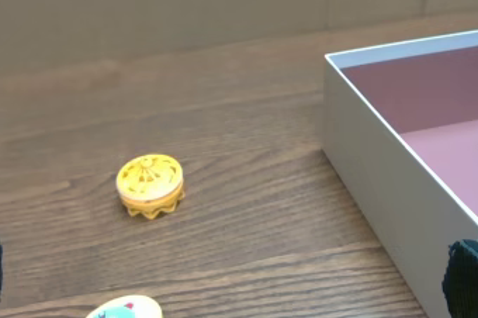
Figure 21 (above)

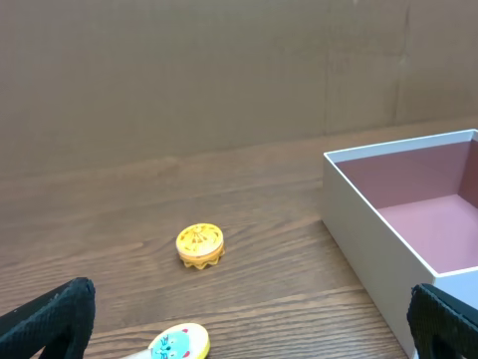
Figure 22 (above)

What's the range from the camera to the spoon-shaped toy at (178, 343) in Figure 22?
25.2 cm
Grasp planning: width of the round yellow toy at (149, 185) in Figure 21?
5.0 cm
